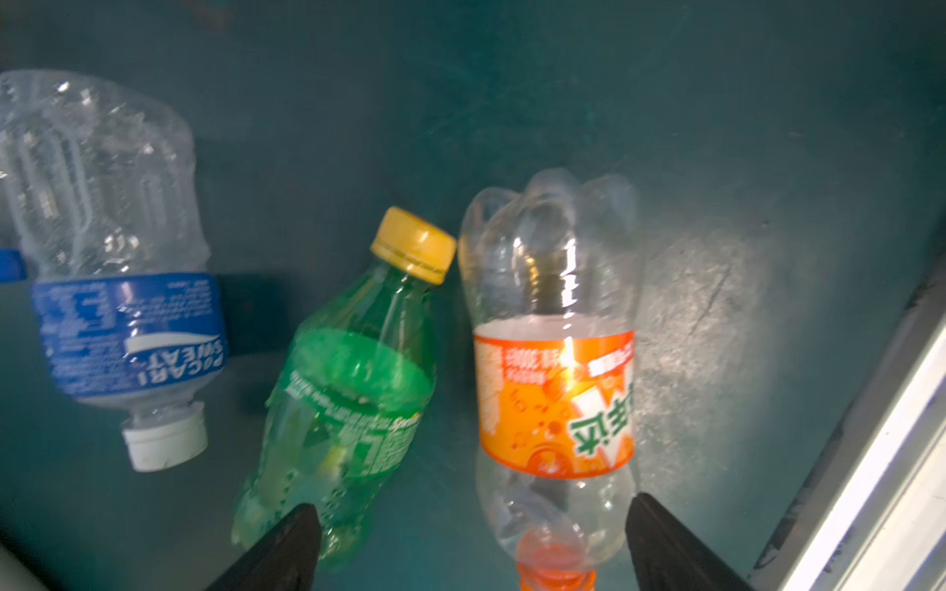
How far left or right of the fingertips is the white-capped bottle seen at x=96, y=146? Roughly is fine.
Answer:
Estimate: 14 cm to the left.
If we only count the gripper's forward direction, how far is the white-capped bottle seen at x=96, y=146 from the fingertips? Roughly is fine.
Answer:
That'd be 8 cm.
To aim at the white-capped bottle seen at x=96, y=146, must I shift up or down in what my camera sees?
Answer:
Looks like up.
